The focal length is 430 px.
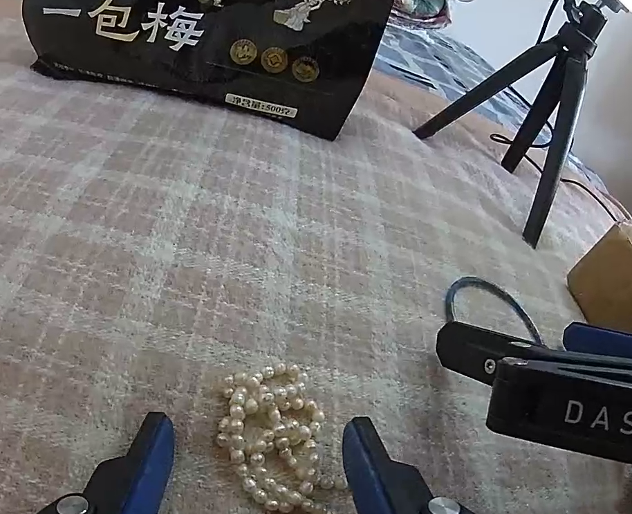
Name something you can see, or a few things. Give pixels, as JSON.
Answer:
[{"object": "heaped pearl necklace", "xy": [273, 434]}]

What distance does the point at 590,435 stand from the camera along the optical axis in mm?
85

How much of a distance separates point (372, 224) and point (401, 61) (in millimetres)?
546

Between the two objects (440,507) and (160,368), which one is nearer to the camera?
(440,507)

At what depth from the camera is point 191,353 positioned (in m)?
0.132

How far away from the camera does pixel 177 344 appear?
133 millimetres

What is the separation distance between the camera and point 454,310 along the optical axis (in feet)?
0.657

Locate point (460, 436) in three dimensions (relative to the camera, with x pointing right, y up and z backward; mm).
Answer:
(58, -66, -148)

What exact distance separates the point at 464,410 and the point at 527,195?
0.287 metres

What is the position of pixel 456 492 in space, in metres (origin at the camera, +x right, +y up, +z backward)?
(0.053, -0.080, -0.129)

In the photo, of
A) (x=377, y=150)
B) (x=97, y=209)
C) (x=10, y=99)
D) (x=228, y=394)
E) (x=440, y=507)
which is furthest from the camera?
(x=377, y=150)

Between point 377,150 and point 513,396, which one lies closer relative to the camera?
point 513,396

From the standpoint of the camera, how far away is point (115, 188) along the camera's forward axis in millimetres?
175

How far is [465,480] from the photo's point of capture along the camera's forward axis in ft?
0.438

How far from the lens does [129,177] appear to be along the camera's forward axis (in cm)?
18.3

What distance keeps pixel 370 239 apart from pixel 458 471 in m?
0.117

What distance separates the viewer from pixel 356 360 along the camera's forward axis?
156 millimetres

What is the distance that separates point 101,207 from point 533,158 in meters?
0.490
